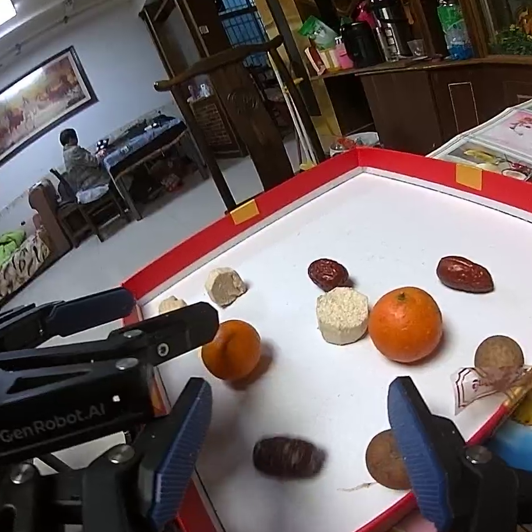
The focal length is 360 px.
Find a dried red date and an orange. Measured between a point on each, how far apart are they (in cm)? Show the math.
Dried red date: pixel (277, 456), depth ≈ 14.3 cm
Orange: pixel (406, 324), depth ≈ 14.5 cm
Difference in the image plane ≈ 7.9 cm
Depth difference = 14.5 - 14.3 = 0.2 cm
Total distance = √(difference in the image plane² + depth difference²) = √(7.9² + 0.2²) = 7.9 cm
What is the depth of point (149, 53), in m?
3.822
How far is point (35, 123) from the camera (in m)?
3.408
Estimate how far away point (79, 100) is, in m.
3.613
